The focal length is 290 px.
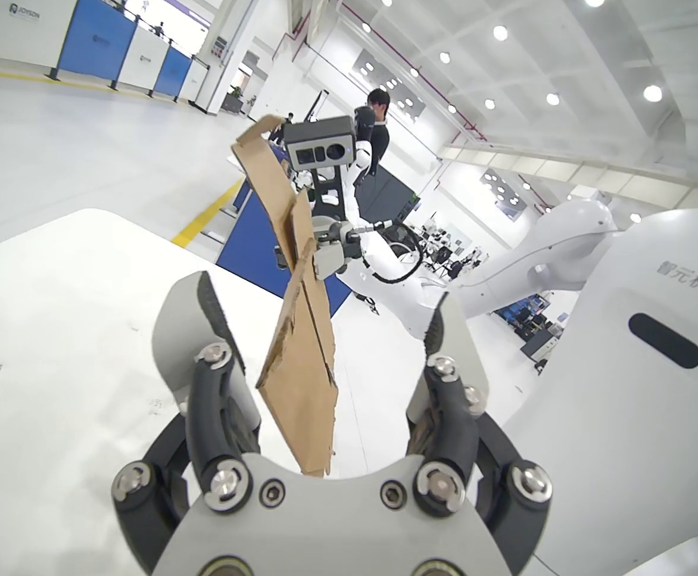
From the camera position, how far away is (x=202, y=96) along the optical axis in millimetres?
5353

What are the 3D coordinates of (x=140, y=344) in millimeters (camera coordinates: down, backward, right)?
(83, -390, -306)

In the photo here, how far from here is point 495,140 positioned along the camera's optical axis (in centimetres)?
680.8

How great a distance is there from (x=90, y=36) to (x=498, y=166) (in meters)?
7.276

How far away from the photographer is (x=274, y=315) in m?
0.665

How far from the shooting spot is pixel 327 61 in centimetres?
625.4

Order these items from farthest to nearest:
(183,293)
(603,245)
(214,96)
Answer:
(214,96) → (603,245) → (183,293)

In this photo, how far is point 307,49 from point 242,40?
1.613 meters

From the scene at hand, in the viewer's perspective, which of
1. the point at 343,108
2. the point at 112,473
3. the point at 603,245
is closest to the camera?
the point at 112,473

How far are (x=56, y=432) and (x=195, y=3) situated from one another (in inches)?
301.24

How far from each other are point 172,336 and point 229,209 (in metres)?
3.249

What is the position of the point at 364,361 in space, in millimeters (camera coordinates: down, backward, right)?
(576, -2236, 124)

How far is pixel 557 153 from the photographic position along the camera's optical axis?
5752mm

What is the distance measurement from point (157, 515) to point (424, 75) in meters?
8.128

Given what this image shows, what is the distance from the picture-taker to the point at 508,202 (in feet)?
21.886

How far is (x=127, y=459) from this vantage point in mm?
272

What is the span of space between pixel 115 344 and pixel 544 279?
66.1cm

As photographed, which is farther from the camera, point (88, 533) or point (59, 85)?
point (59, 85)

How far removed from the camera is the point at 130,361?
0.360 metres

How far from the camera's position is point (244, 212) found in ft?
3.726

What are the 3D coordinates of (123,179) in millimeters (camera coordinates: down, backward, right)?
(-869, -2116, -1794)

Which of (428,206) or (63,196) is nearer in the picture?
(63,196)
